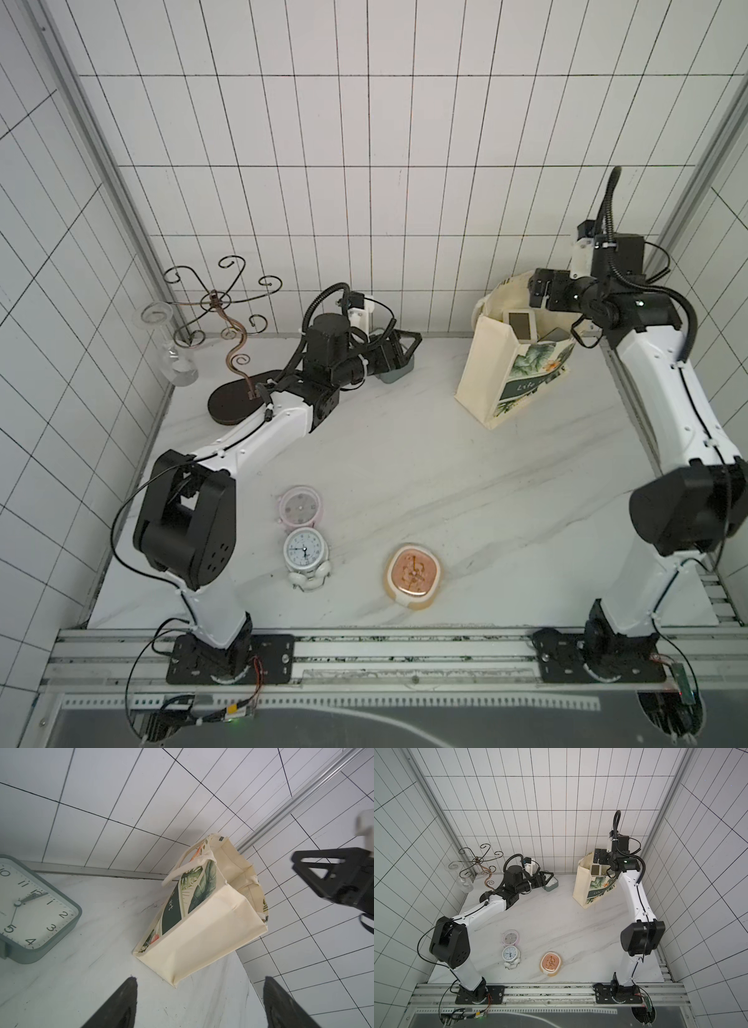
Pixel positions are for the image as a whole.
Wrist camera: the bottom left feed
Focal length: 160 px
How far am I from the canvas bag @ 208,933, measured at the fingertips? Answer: 22.2 cm
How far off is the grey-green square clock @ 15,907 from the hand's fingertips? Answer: 30.0 cm
